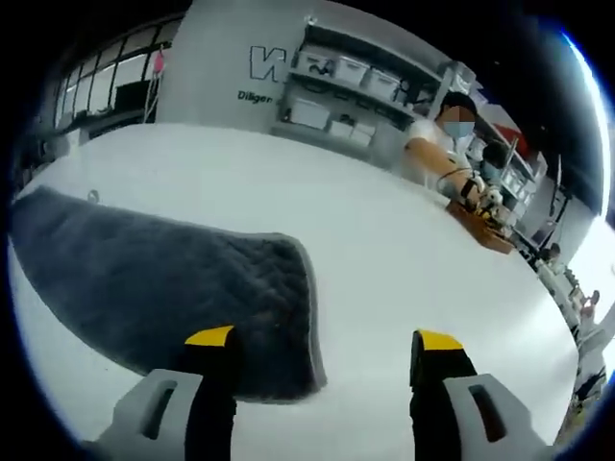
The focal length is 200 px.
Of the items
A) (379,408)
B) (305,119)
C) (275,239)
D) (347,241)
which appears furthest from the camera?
(305,119)

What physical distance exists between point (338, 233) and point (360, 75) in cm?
184.5

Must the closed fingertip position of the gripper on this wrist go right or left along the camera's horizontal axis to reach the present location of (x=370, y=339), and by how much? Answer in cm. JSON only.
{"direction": "right", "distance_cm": 3.8}

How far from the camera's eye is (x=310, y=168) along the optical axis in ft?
1.725

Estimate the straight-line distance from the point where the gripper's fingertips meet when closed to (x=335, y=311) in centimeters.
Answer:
6.2

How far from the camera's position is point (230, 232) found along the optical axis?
0.214m

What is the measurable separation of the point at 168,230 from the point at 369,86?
1.992 meters

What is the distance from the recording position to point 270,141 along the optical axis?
0.680 meters

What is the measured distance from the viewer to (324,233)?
290 millimetres

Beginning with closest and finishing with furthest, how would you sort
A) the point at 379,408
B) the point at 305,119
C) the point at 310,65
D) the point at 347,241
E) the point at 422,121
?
the point at 379,408 < the point at 347,241 < the point at 422,121 < the point at 310,65 < the point at 305,119

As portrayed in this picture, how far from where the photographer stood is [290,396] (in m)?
0.103

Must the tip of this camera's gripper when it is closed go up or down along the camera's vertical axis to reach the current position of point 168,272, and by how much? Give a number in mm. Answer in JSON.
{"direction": "up", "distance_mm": 27}

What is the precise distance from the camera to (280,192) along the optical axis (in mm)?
352

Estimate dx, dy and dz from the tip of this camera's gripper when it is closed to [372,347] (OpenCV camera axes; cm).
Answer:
(3.8, 4.3, 3.6)

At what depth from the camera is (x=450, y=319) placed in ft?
0.717

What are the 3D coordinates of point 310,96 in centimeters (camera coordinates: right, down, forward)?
(-8.7, -169.1, 196.1)

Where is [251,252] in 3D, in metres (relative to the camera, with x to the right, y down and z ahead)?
(-0.066, 0.012, 0.194)

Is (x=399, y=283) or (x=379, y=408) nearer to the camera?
(x=379, y=408)

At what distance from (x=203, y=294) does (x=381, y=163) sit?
53.50 inches

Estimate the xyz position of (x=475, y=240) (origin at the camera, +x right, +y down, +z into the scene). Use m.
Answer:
(0.545, 0.002, 0.554)

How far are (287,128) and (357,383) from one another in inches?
81.28

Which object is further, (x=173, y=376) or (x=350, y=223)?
(x=350, y=223)

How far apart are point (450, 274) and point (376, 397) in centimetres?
27.9

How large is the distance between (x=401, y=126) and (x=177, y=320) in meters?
2.877

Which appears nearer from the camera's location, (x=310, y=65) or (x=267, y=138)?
(x=267, y=138)

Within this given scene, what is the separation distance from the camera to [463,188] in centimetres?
65.8

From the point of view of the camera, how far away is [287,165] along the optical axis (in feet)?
1.598
